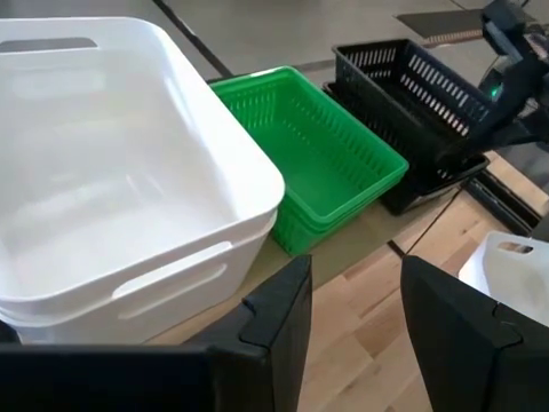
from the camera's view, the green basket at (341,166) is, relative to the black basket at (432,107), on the left.
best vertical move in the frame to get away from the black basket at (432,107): down
